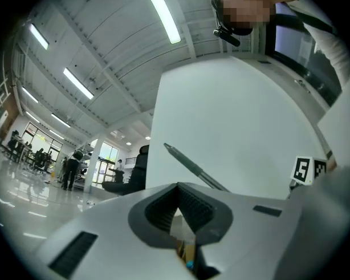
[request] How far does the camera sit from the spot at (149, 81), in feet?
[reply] 7.1
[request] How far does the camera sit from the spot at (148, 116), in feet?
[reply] 10.1
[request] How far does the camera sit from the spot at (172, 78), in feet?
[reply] 4.1
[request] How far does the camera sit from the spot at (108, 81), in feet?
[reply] 6.2
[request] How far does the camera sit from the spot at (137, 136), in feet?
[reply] 21.9
